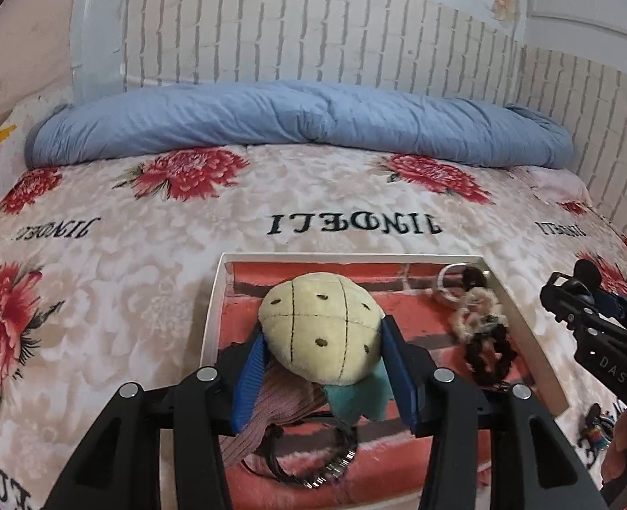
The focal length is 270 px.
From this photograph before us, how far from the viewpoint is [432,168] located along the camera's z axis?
25.57 inches

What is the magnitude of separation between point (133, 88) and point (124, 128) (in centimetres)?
49.6

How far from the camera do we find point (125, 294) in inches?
10.05

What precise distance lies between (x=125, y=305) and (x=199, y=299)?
9.1 cm

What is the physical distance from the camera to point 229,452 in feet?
0.290

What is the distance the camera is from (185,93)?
616mm

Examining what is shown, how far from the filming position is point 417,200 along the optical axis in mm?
478

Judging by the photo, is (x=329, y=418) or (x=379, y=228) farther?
(x=379, y=228)

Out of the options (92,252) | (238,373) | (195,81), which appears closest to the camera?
(238,373)

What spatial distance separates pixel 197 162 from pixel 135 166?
0.178 m

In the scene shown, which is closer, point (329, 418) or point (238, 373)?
point (238, 373)

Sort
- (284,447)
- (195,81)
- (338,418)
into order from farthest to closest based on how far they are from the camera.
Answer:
1. (195,81)
2. (284,447)
3. (338,418)

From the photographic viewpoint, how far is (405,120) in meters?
0.667

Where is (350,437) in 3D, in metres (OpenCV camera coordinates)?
(0.026, 0.132, 0.166)

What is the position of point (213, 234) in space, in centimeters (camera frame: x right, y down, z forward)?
(-13.4, -2.7, 35.3)

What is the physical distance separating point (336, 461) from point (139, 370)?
0.180m

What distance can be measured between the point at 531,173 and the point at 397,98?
520 mm

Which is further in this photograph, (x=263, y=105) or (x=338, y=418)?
(x=263, y=105)

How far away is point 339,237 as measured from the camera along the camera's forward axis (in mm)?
373

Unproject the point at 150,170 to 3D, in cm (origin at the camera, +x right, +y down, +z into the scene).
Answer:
(-36.7, -18.9, 51.6)

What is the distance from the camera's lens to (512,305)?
26.0cm

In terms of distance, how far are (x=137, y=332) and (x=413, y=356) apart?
0.253 metres

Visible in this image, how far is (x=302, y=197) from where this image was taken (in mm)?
453
